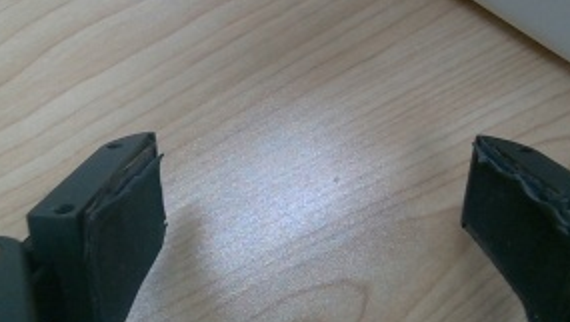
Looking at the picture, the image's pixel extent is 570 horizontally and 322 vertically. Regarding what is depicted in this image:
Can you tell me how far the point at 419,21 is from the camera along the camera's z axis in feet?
0.464

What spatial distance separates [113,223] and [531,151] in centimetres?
8.3

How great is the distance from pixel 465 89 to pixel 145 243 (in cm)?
10.1

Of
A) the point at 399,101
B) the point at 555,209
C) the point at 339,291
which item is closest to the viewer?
the point at 555,209

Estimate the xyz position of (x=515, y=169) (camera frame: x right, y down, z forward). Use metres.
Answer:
(0.045, 0.002, 0.085)

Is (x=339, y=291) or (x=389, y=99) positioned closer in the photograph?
(x=339, y=291)

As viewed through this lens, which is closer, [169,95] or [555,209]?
[555,209]

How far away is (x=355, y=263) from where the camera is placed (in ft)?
0.364

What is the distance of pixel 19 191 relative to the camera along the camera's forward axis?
4.69 inches

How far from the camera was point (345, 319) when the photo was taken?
0.106 m

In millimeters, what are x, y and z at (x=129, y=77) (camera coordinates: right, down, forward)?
(-48, -26, 133)

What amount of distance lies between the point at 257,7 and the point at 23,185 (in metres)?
0.089

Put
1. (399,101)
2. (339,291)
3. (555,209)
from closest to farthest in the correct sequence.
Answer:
1. (555,209)
2. (339,291)
3. (399,101)

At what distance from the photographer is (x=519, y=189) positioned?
0.082m

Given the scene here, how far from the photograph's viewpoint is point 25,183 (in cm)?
12.0

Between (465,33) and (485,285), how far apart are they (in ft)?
0.259

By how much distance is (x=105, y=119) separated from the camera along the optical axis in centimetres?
12.8

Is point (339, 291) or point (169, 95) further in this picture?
point (169, 95)

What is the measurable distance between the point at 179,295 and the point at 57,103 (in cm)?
6.9

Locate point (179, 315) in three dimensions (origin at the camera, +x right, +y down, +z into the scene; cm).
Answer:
(-2.6, 3.8, 10.6)

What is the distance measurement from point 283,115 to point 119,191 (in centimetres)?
6.0

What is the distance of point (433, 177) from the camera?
0.394ft

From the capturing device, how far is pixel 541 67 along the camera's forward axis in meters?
0.134
